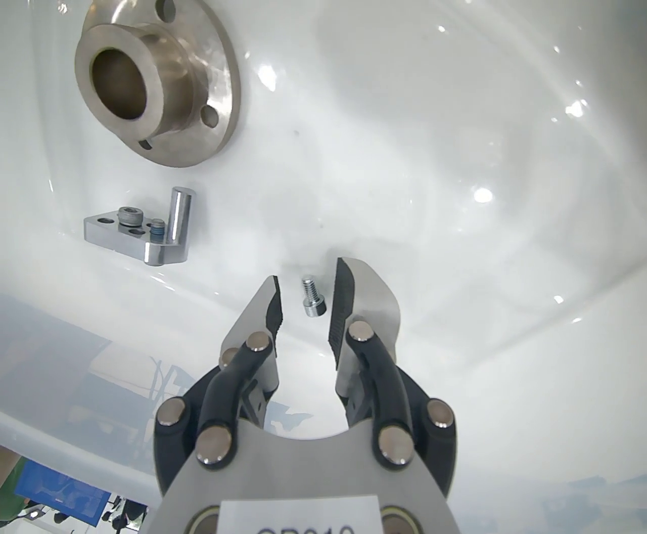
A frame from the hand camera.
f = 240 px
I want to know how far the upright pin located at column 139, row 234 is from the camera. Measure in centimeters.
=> Approximately 11.0cm
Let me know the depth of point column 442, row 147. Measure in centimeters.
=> Approximately 8.5cm
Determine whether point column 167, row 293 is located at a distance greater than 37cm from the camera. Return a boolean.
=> False
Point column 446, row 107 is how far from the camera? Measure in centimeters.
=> Approximately 7.7cm
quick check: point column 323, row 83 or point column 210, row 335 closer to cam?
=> Point column 323, row 83
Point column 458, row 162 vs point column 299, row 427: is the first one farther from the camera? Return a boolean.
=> False
